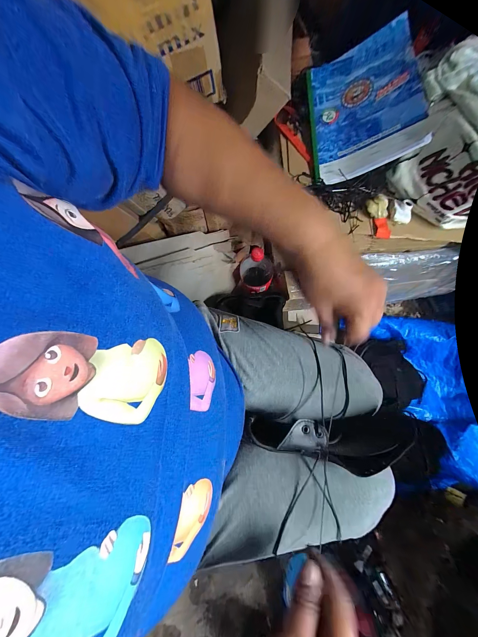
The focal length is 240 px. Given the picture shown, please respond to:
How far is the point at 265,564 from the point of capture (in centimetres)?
61.6

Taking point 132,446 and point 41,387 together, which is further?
point 132,446

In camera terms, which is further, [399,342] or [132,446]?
[399,342]

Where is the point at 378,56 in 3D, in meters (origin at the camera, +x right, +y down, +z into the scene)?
(0.236, -0.446, 0.402)

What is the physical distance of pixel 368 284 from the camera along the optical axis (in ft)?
0.718

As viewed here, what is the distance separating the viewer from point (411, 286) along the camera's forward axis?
0.578 meters

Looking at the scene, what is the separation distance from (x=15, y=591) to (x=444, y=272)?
2.351 feet

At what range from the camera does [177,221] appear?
55.3 centimetres

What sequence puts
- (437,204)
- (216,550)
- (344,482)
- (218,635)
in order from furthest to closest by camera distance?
(218,635)
(437,204)
(344,482)
(216,550)

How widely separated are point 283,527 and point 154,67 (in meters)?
0.468

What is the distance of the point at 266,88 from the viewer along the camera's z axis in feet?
1.304

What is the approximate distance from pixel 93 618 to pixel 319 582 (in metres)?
0.205

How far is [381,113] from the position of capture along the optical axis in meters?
0.385

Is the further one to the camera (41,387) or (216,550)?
(216,550)

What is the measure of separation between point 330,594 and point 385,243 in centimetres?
47.0

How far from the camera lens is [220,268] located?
2.162 feet

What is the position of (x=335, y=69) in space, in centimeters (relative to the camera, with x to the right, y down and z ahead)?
(17.6, -45.7, 43.3)

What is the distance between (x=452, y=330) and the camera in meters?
0.726

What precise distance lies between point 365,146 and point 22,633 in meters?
0.580

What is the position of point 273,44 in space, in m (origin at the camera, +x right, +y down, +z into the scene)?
(0.051, -0.408, 0.349)

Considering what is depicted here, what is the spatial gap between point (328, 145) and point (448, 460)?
2.641 ft

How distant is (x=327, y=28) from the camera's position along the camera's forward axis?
0.488 metres

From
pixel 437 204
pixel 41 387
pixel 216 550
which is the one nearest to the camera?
pixel 41 387
